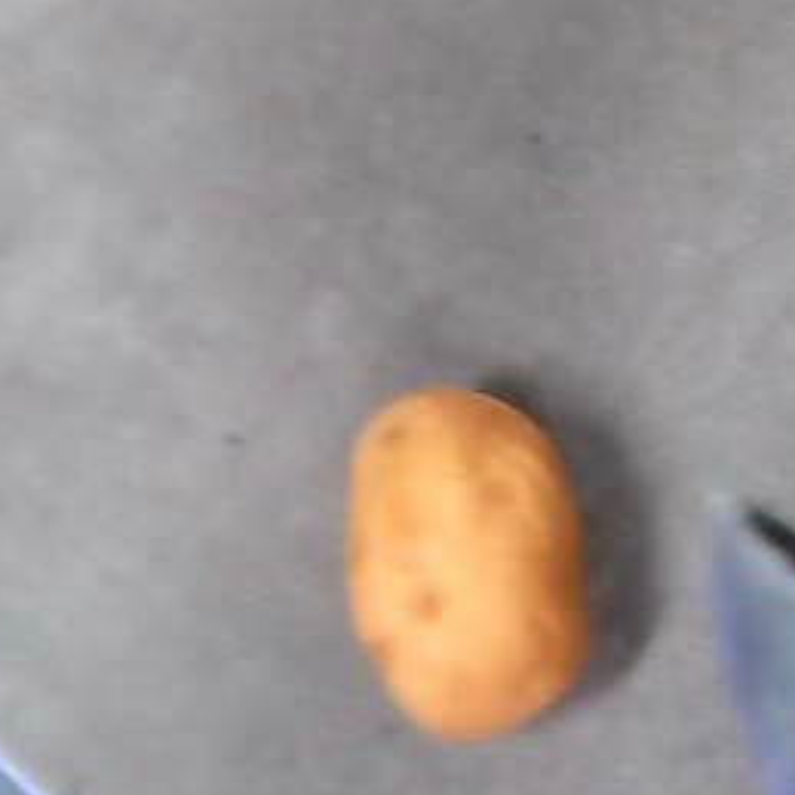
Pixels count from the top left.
Q: Quick check: width of the potato at <471, 560>?
[A] 11 centimetres
[B] 6 centimetres
A: [B] 6 centimetres
Q: real length of the potato at <471, 560>?
[A] 9 centimetres
[B] 14 centimetres
A: [A] 9 centimetres
